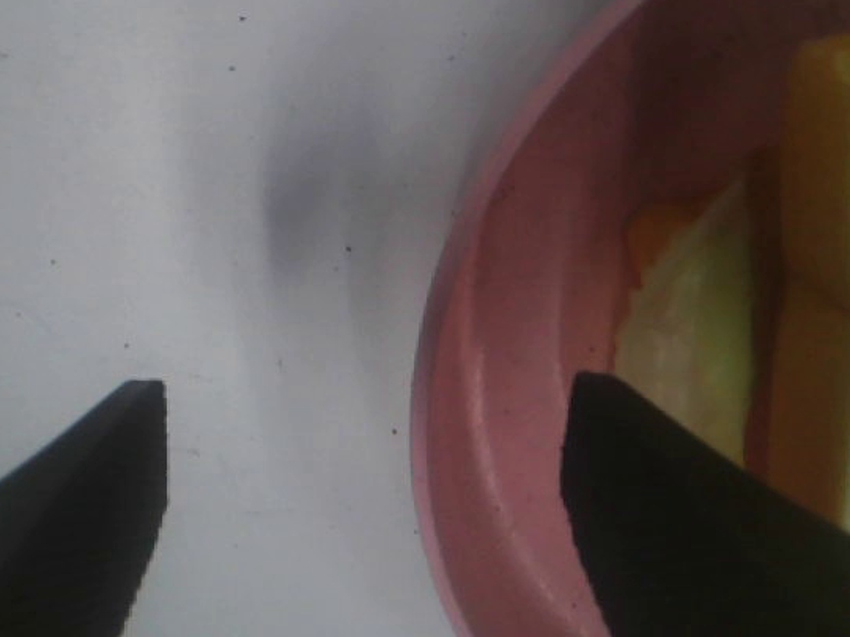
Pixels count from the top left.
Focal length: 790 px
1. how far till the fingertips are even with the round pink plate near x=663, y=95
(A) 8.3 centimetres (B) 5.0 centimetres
B
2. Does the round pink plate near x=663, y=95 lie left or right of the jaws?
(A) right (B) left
A
